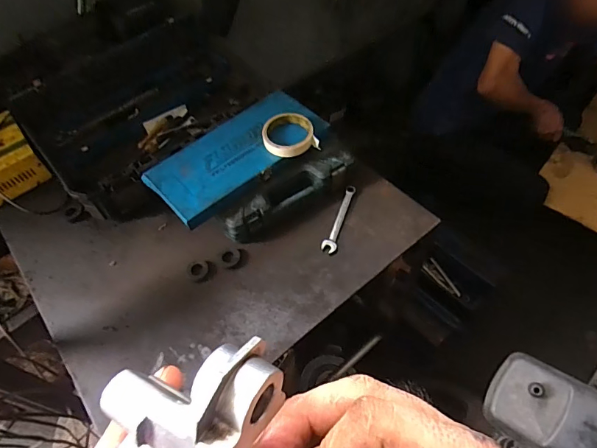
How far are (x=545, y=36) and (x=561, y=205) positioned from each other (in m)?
0.57

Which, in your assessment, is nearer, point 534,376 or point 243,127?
point 534,376

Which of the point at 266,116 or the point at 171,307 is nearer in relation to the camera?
the point at 171,307

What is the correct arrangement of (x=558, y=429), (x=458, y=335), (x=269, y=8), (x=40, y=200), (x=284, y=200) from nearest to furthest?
1. (x=558, y=429)
2. (x=284, y=200)
3. (x=40, y=200)
4. (x=269, y=8)
5. (x=458, y=335)

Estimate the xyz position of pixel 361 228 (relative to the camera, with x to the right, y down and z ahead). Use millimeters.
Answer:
(113, 7, 735)

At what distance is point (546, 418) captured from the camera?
0.51 m

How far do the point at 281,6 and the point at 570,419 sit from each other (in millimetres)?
1088

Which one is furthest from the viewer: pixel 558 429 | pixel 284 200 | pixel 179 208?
pixel 284 200

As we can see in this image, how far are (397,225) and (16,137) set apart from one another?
803 millimetres

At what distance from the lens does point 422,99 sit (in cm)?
169.5

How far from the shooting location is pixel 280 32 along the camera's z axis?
113.3 centimetres

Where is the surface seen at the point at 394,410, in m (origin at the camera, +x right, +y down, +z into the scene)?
(0.033, 0.065, 0.143)

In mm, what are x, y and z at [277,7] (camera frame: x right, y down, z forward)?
(-56, -582, 1097)

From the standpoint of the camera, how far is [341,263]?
2.283ft

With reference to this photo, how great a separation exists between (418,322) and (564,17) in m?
1.00

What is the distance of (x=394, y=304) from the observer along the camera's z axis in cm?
123.9

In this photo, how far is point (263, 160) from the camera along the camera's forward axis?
2.374ft

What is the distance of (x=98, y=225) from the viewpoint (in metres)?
0.78

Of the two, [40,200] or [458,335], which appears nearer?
[40,200]

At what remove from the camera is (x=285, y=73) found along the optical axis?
48.30 inches

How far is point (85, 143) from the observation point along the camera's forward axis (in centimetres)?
83.3

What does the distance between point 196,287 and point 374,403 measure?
58.2 cm

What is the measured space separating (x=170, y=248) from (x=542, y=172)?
4.537 feet
